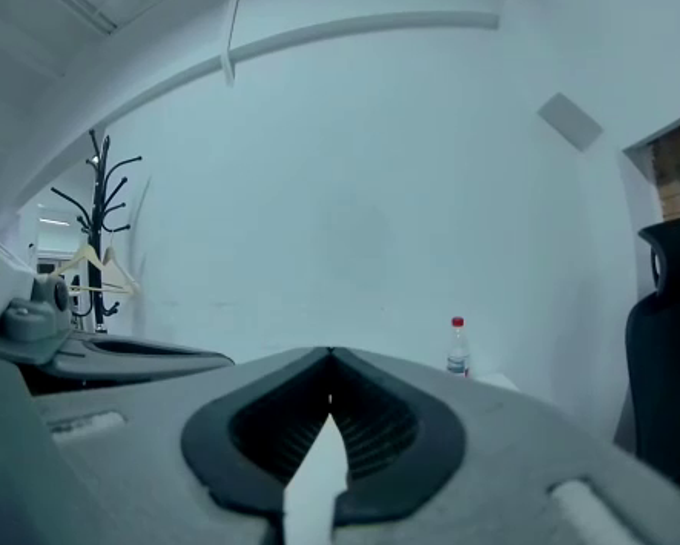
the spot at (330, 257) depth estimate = 29 inches
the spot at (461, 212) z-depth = 26 inches
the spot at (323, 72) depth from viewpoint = 27 inches
